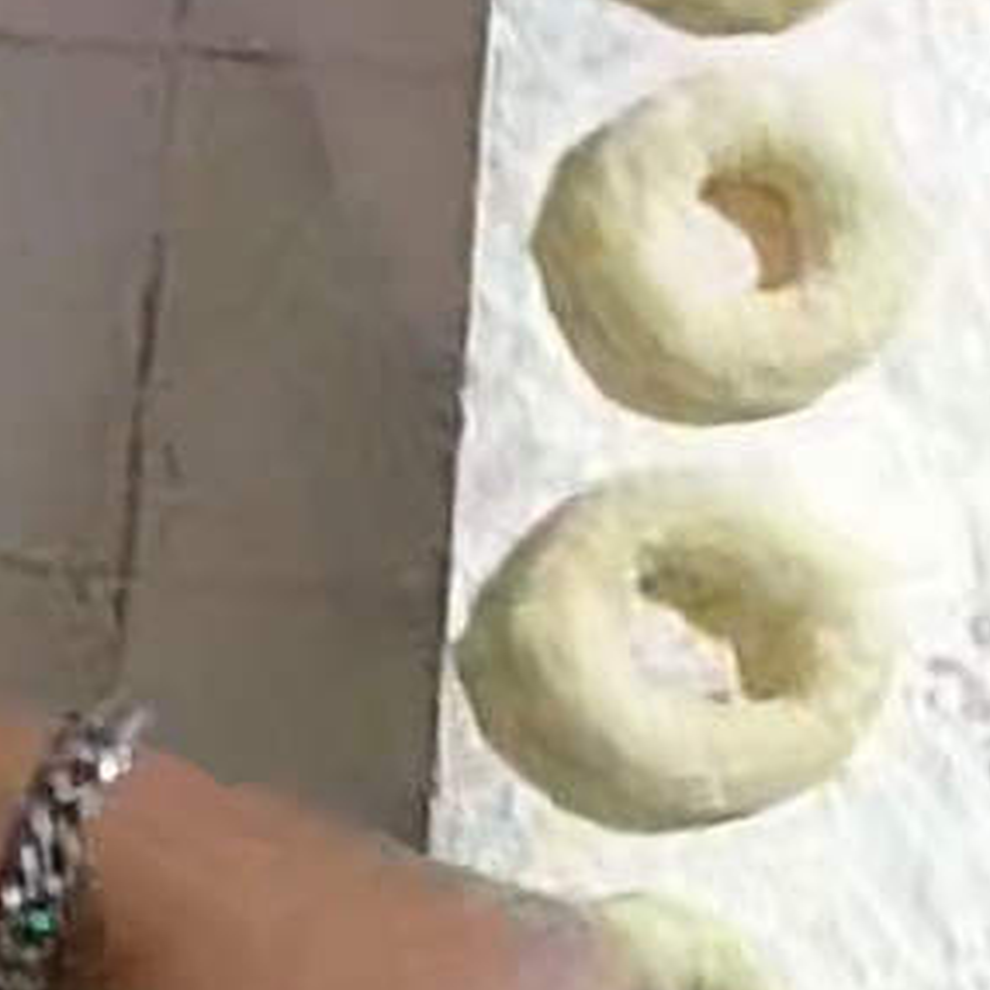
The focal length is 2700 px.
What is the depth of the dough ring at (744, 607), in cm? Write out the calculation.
Edge pixels: (455, 651), (896, 651)
True size ≈ 9.2 cm
Apparent size = 896 − 455 = 441 px
Depth = focal length × true size / apparent size = 2700 × 9.2 / 441 = 56.3 cm
